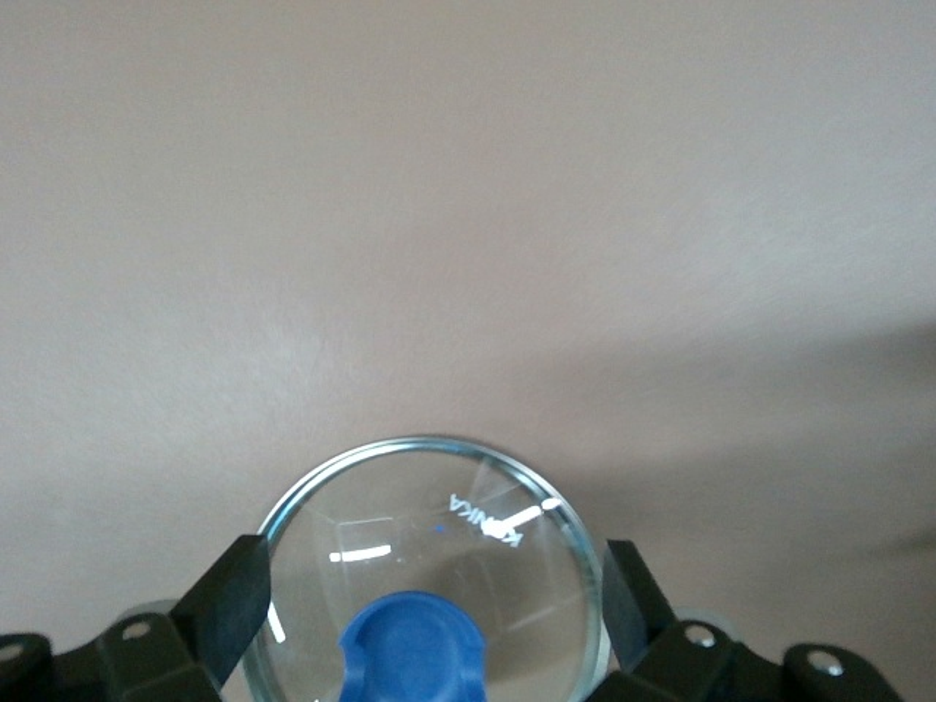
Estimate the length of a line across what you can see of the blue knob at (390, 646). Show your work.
True span ≈ 5.5 cm
Endpoints: (340, 646), (484, 646)
Apparent span = 484 - 340 = 144 px
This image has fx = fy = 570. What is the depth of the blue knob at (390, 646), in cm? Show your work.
Depth = focal length · true span / apparent span = 570 · 5.5 / 144 = 21.8 cm
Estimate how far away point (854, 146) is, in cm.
26.8
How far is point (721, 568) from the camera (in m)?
0.264
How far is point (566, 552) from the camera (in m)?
0.265
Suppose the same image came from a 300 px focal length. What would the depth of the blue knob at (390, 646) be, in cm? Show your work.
Depth = focal length · true span / apparent span = 300 · 5.5 / 144 = 11.5 cm
